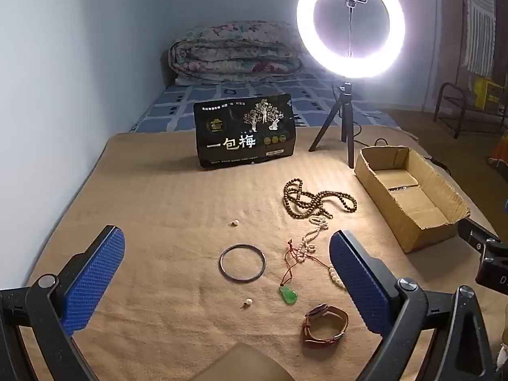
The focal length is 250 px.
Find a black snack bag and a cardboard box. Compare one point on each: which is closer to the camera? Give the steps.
Black snack bag: pixel (244, 130), depth ≈ 56.4 cm
Cardboard box: pixel (422, 209), depth ≈ 38.9 cm
Depths: 38.9 < 56.4
Answer: cardboard box
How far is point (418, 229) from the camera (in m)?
0.288
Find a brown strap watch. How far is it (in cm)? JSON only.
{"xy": [323, 309], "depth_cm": 25.6}
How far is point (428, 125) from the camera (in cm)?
151.0
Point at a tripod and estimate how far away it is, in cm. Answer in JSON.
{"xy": [343, 103], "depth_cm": 54.3}
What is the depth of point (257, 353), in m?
0.231
